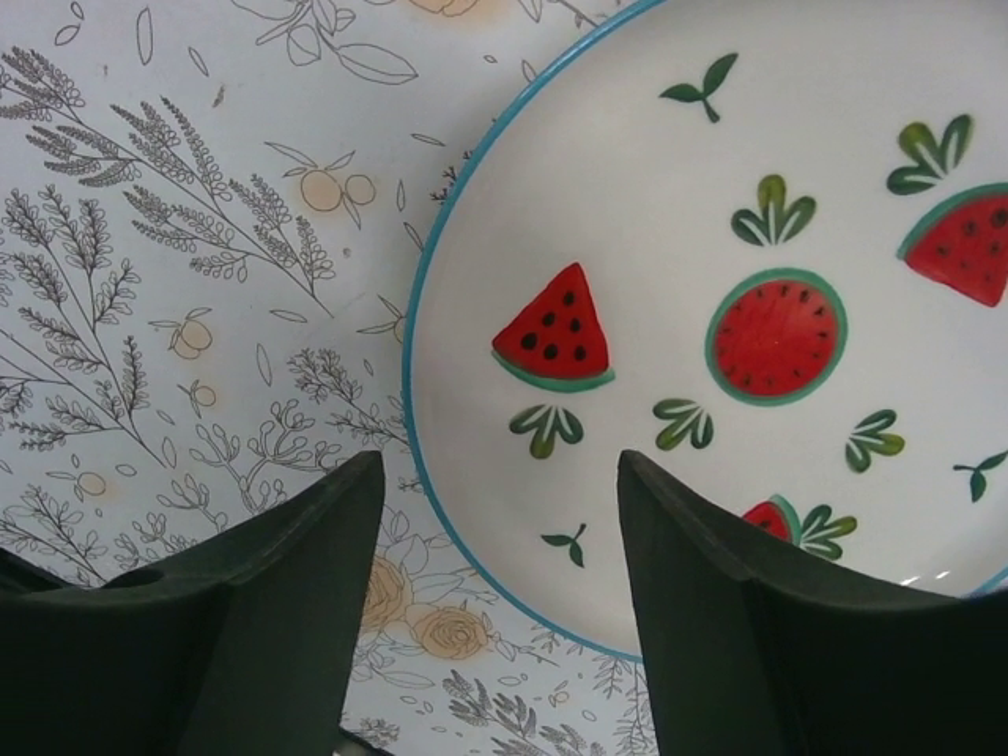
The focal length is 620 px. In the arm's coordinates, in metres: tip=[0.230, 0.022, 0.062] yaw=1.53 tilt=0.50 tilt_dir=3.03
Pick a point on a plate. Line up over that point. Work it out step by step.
Plate: pixel (715, 255)
Going straight down, the gripper lands at: (496, 409)
Offset right in the image ≈ 0.058 m
Offset up in the image ≈ 0.044 m
Image right, in the arm's axes = (cos(yaw), sin(yaw)) = (cos(1.53), sin(1.53)) = (0.041, 0.999)
Image up, in the arm's axes = (-sin(yaw), cos(yaw)) = (-0.999, 0.041)
Move = offset right * image right + offset up * image up = 0.058 * (0.041, 0.999) + 0.044 * (-0.999, 0.041) = (-0.042, 0.060) m
New position = tip + move = (0.230, 0.022) + (-0.042, 0.060) = (0.188, 0.082) m
Distance to move = sqrt((-0.042)^2 + 0.060^2) = 0.073 m
Lined up to begin with (within 0.02 m)? 0.073 >= 0.02, so no
